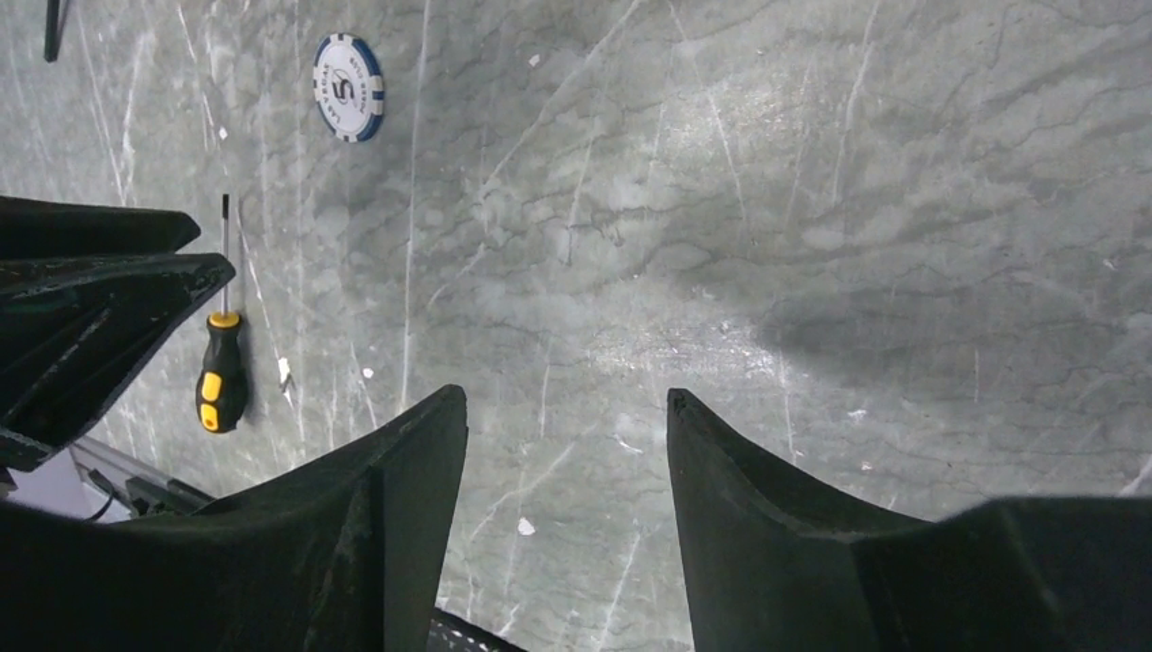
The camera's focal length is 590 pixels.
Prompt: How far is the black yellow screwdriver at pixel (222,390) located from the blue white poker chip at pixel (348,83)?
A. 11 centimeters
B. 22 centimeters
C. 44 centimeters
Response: B

